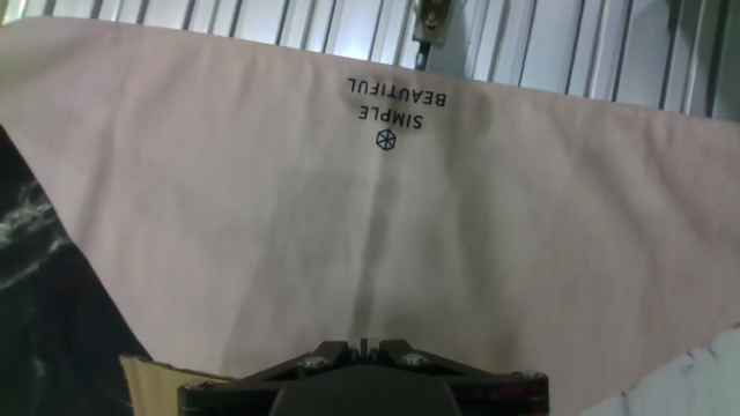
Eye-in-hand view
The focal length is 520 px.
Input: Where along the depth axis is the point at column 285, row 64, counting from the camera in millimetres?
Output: 429 mm
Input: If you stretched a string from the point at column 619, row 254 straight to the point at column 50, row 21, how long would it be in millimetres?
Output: 495 mm
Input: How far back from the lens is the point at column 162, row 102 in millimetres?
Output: 426 mm
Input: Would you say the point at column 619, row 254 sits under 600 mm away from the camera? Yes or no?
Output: Yes
